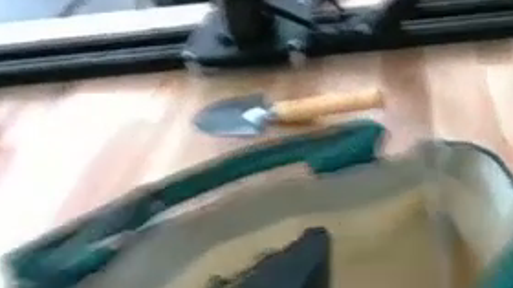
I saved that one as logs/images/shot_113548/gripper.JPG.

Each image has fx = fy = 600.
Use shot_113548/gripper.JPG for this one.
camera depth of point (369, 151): 8.9 in
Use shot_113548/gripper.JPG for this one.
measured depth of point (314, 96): 20.4 in
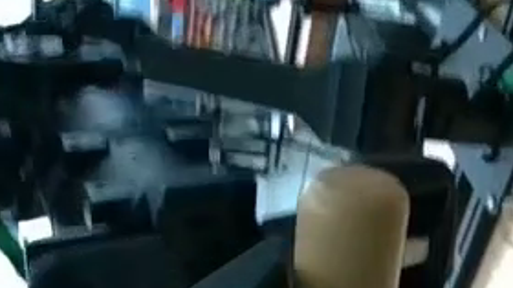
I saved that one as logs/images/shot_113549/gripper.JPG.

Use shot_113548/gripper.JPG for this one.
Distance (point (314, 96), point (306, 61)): 4.2 in
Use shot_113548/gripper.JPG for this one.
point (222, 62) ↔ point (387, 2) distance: 7.0 in
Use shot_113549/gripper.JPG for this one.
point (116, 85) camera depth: 12.2 in
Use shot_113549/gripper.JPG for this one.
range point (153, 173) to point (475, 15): 16.0 in
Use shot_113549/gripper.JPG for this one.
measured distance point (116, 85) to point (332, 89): 7.3 in
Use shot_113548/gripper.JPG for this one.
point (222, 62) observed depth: 24.6 in
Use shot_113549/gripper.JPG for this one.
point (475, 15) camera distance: 20.0 in
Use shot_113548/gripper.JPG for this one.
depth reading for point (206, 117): 22.0 in
